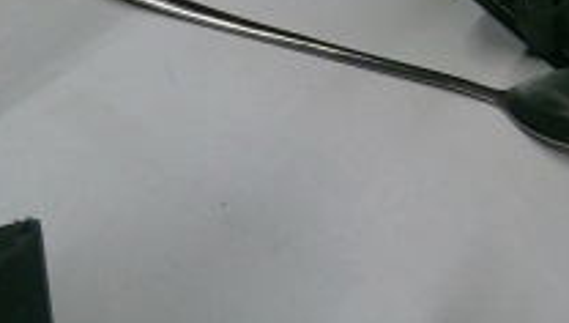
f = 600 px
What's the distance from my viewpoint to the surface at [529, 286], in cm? 14.7
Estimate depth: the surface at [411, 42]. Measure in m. 0.204
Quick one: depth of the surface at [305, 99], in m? 0.180
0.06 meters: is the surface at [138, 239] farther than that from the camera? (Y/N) Y
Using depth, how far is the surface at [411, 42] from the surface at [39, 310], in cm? 15.6
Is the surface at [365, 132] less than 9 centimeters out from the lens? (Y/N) N
